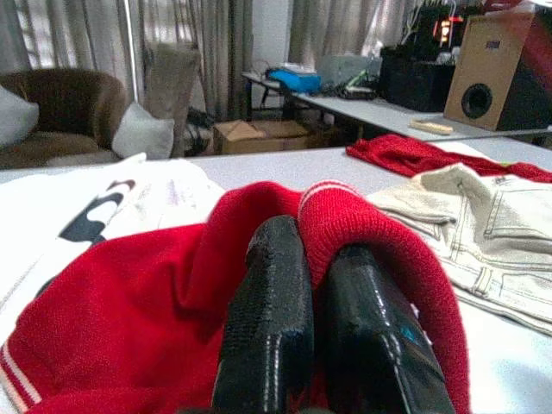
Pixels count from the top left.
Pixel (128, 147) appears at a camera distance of 120.9 centimeters.
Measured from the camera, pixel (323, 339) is 6.4 centimeters away.
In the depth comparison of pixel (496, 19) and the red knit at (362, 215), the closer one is the red knit at (362, 215).
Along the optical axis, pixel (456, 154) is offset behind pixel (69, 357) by 55.1 centimeters.
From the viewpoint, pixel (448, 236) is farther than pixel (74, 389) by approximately 29.5 centimeters.
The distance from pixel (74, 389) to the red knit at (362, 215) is 12.7 centimeters.
